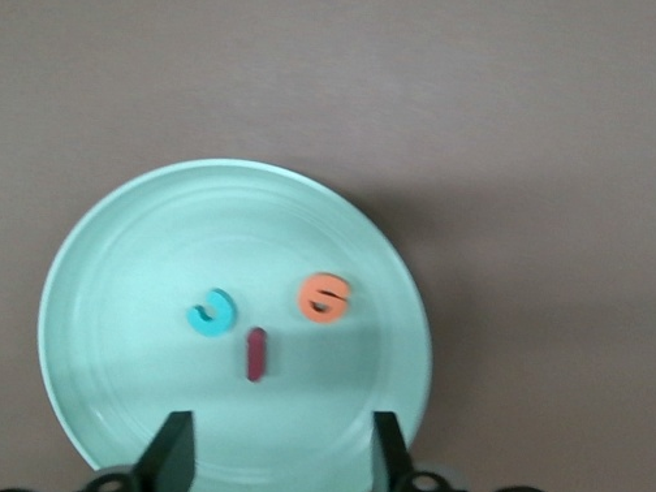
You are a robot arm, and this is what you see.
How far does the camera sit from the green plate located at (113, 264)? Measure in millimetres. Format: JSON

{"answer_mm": 252}

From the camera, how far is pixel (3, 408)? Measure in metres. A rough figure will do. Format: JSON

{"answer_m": 0.28}

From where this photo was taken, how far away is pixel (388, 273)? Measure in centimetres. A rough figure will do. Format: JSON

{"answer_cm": 24}

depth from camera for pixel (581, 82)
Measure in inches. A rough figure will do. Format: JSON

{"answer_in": 9}

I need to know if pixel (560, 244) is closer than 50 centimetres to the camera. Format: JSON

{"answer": true}

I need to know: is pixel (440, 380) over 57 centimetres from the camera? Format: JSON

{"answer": false}

